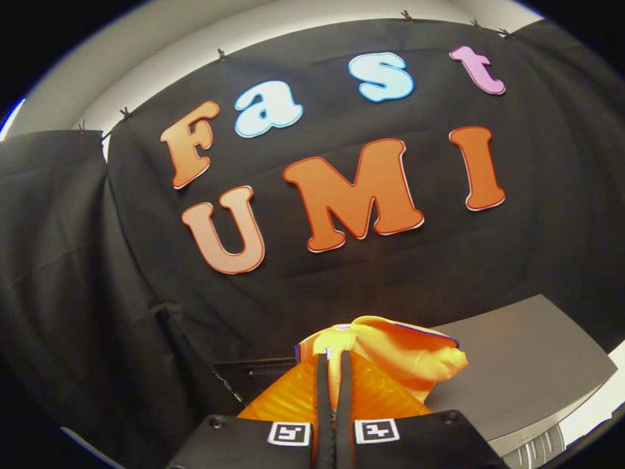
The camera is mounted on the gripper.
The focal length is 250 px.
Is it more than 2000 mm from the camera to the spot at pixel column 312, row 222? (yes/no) no
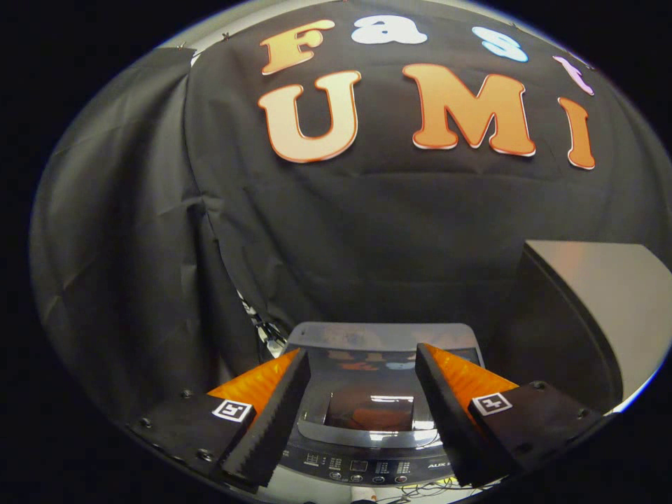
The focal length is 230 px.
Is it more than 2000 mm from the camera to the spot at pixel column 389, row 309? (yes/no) no
